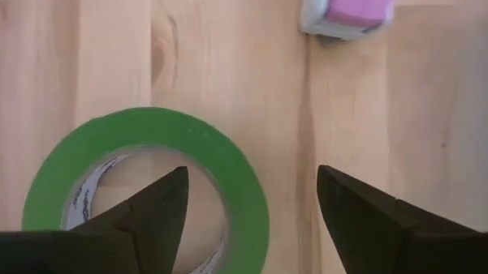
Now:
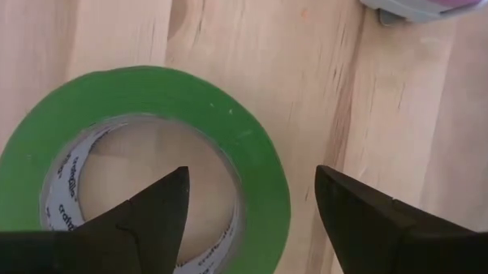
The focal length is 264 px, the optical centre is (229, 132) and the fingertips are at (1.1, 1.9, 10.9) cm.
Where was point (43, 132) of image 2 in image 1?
[59, 172]
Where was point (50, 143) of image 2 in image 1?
[65, 180]
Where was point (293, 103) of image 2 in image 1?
[261, 119]
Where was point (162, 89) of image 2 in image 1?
[149, 124]
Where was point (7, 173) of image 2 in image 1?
[33, 210]
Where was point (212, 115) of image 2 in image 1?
[192, 139]
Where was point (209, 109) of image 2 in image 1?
[188, 135]
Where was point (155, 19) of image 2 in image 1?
[140, 70]
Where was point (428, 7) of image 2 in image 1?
[351, 29]
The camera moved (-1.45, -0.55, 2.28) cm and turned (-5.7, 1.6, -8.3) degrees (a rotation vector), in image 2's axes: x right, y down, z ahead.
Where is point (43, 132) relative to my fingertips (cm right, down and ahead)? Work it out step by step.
Match in image 1: (59, 172)
Lens distortion: small
Corrected for the turn = (59, 172) rotated by (5.7, -1.6, 8.3) degrees = (47, 120)
Shift in y = 120 − 132 = -12 px
Pixels from centre = 120 − 132 = -12 px
Depth = (focal length × move down − pixels from centre × move ahead) / shift = (264 × (-0.55) − (-12) × 2.28) / (-12) = (-145.2 − (-27.36)) / (-12) = -117.84 / (-12) = 9.8 cm
Right of the camera = (x − centre x) × depth / focal length = (43 − 229) × 9.8 / 264 = -6.9 cm
Down from the camera = (y − centre y) × depth / focal length = (132 − 132) × 9.8 / 264 = 0.0 cm
From the fingertips = (right, down, depth) − fingertips = (-6.9, 0.0, 9.8) − (1.1, 1.9, 10.9) = (-8.0, -1.9, -1.1) cm
Is that point where the fingertips would close? no
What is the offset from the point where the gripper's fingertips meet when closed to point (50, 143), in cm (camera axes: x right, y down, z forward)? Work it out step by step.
Match in image 1: (65, 180)
Lens distortion: small
Corrected for the turn = (65, 180) rotated by (5.7, -1.6, 8.3) degrees = (53, 129)
Shift in y = 129 − 143 = -14 px
Pixels from centre = 129 − 132 = -3 px
Depth = (focal length × move down − pixels from centre × move ahead) / shift = (264 × (-0.55) − (-3) × 2.28) / (-14) = (-145.2 − (-6.84)) / (-14) = -138.36 / (-14) = 9.9 cm
Right of the camera = (x − centre x) × depth / focal length = (50 − 229) × 9.9 / 264 = -6.7 cm
Down from the camera = (y − centre y) × depth / focal length = (143 − 132) × 9.9 / 264 = 0.4 cm
From the fingertips = (right, down, depth) − fingertips = (-6.7, 0.4, 9.9) − (1.1, 1.9, 10.9) = (-7.8, -1.5, -1.0) cm
Is that point where the fingertips would close? no
